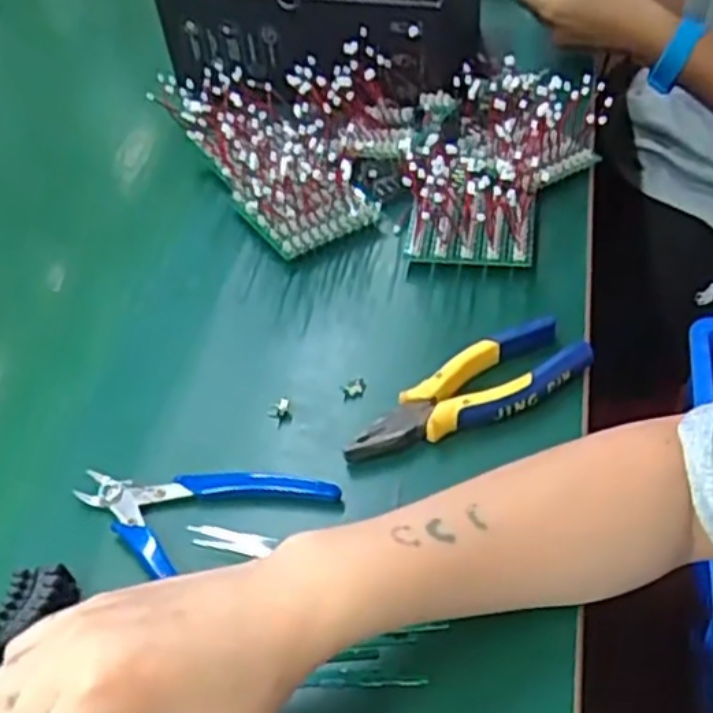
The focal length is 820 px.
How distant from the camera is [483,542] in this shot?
34.1 centimetres

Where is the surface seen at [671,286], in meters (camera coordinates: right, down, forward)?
(0.313, -0.067, 0.803)

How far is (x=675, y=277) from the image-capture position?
802 mm

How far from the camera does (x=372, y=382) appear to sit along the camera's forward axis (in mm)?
514

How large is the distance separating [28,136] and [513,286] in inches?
34.77

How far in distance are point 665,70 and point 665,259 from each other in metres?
0.174

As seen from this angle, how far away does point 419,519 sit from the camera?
344mm

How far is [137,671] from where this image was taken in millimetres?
267

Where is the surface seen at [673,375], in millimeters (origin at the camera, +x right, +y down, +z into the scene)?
(347, 22, 871)

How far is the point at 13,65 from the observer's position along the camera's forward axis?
1.192 metres

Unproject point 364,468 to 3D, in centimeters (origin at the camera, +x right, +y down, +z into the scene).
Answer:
(0.6, 6.5, 46.2)

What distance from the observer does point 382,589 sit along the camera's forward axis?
1.046 feet

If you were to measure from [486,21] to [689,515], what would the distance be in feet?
2.308

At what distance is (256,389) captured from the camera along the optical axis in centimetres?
51.7

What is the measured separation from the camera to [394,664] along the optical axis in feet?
1.209

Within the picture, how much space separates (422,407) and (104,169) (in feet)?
3.043

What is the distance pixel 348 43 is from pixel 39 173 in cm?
70.8
